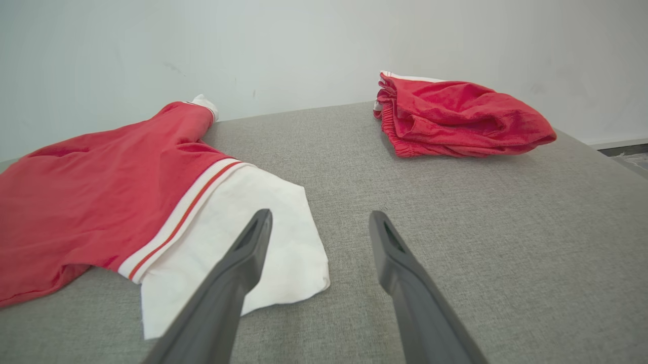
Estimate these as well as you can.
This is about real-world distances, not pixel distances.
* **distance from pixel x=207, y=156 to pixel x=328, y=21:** 44.7 centimeters
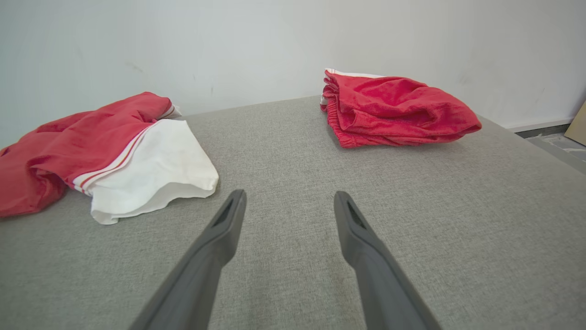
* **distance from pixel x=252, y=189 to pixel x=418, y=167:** 16.4 centimeters
